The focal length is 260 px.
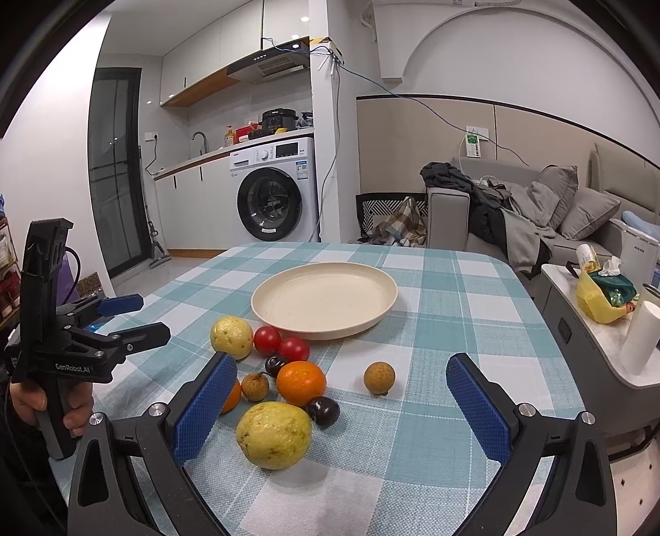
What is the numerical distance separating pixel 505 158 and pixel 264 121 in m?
1.828

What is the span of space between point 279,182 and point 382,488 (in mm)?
1630

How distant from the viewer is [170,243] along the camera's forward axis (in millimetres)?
2352

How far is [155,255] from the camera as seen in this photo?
89.48 inches

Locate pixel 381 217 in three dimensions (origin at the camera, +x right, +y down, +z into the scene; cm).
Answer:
(40.9, -40.3, 196.8)

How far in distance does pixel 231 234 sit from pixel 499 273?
193.9 centimetres

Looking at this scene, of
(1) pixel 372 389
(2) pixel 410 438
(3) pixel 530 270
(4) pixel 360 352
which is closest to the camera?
(2) pixel 410 438

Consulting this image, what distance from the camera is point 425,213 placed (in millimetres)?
1834

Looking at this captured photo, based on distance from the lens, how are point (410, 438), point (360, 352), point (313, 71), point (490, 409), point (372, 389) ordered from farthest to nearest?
point (313, 71)
point (360, 352)
point (372, 389)
point (410, 438)
point (490, 409)

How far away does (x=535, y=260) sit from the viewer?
90.4 cm

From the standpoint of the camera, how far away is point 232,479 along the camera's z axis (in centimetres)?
12.9

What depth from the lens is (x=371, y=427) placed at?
175 mm

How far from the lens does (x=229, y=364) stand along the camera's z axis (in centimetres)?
9.9

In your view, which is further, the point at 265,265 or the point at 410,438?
the point at 265,265

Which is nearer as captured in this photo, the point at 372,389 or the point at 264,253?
the point at 372,389

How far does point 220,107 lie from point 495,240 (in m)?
2.765

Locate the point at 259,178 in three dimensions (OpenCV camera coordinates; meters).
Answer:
(-0.475, -0.599, 1.580)

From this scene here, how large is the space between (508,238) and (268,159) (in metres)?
1.481

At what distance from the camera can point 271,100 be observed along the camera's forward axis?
1.956 m

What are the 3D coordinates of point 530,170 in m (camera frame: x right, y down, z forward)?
(1.328, -0.691, 1.220)

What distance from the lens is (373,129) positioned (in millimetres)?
1814

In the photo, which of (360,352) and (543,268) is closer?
(360,352)

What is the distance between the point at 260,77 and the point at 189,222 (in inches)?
60.59
